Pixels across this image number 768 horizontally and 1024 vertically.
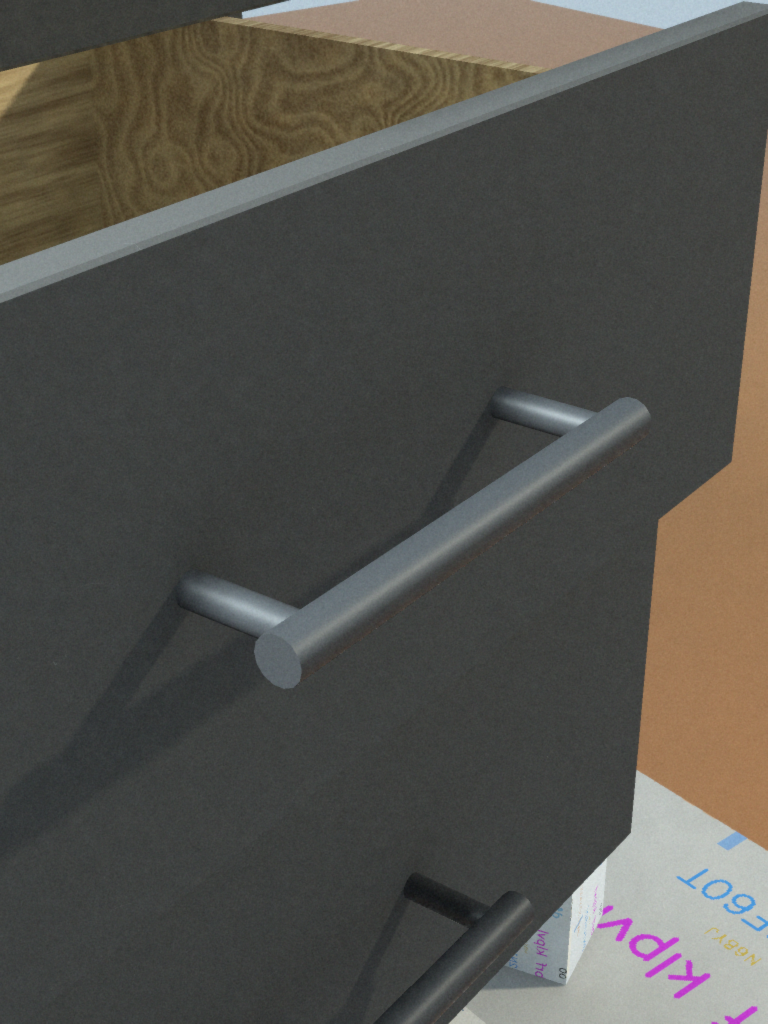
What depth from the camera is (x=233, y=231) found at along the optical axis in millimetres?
306

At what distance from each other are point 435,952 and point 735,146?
9.98 inches

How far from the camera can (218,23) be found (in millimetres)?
582

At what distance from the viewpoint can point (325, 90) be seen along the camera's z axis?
566 mm

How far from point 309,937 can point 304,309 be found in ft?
0.63

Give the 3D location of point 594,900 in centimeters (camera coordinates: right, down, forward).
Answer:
(10.2, 18.7, 81.7)

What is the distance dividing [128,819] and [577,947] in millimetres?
516

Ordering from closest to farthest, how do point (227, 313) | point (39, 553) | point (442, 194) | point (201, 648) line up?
point (39, 553) < point (227, 313) < point (201, 648) < point (442, 194)

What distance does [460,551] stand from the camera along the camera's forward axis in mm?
335

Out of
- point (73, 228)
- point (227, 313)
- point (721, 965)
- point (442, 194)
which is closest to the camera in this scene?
point (227, 313)

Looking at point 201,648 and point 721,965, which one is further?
point 721,965

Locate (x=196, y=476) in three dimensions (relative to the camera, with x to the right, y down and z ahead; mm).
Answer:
(-35, -7, 317)

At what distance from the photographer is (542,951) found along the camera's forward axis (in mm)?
794

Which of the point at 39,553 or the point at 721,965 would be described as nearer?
the point at 39,553

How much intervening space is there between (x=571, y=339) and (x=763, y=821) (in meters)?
1.61

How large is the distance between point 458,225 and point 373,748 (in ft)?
0.49

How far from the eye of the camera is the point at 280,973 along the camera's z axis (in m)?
0.44

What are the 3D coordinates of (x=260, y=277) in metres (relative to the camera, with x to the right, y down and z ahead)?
(-0.023, -0.044, 0.316)

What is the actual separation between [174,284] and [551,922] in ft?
1.81

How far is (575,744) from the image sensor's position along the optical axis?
558 mm

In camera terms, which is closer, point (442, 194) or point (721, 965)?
point (442, 194)

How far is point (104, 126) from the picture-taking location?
634mm

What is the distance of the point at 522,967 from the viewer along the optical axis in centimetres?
80.4
